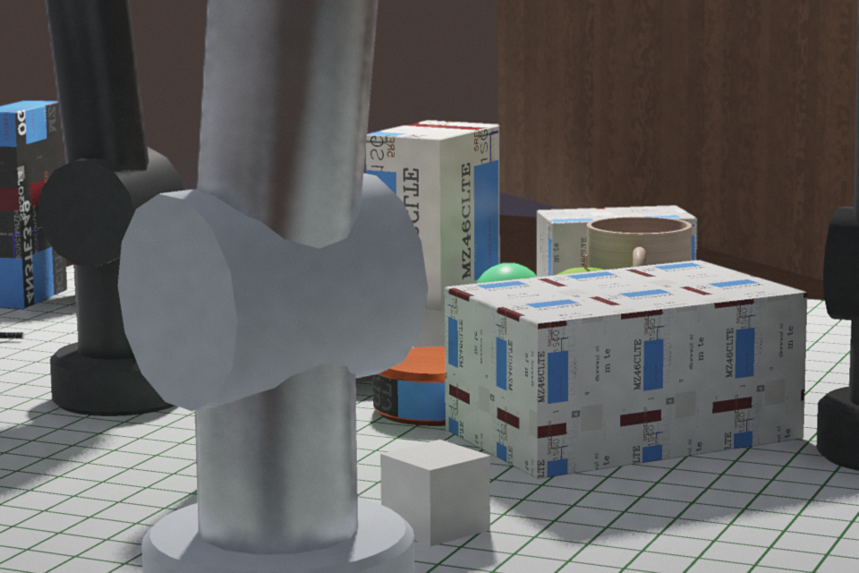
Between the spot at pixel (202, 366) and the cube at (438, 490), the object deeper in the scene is the cube at (438, 490).
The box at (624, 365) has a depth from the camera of 4.1 feet.
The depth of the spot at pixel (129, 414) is 4.5 feet.
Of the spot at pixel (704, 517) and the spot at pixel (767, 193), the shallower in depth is the spot at pixel (704, 517).
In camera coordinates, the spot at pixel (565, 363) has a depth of 4.0 feet.
